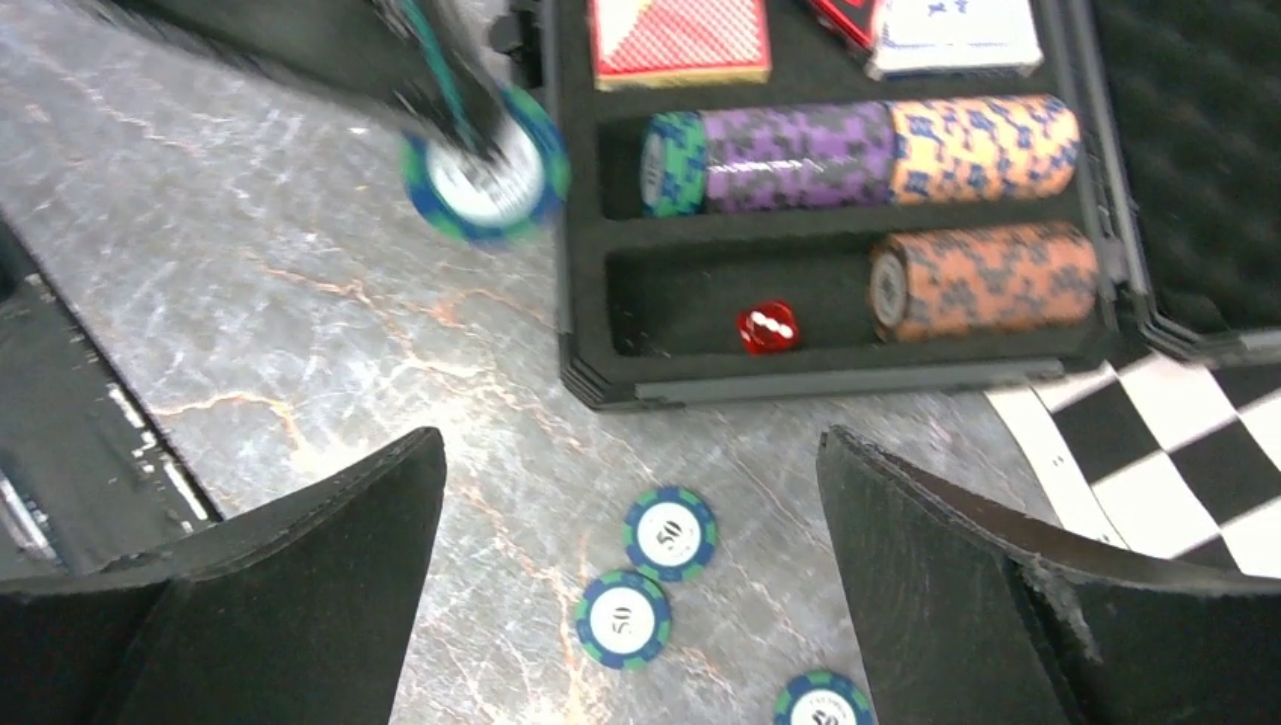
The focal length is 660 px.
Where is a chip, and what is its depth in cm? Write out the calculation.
Position in the image: (624, 612)
Endpoints: (602, 663), (645, 577)
Span in the image = √((645 - 602)² + (663 - 577)²) = 96 px
Actual span ≈ 4.0 cm
Distance = focal length · actual span / span in the image = 660 · 4.0 / 96 = 27.5 cm
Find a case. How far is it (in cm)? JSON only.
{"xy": [1162, 71], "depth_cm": 25.3}
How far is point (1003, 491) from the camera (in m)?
0.281
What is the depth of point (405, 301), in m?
0.307
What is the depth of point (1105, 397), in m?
0.284
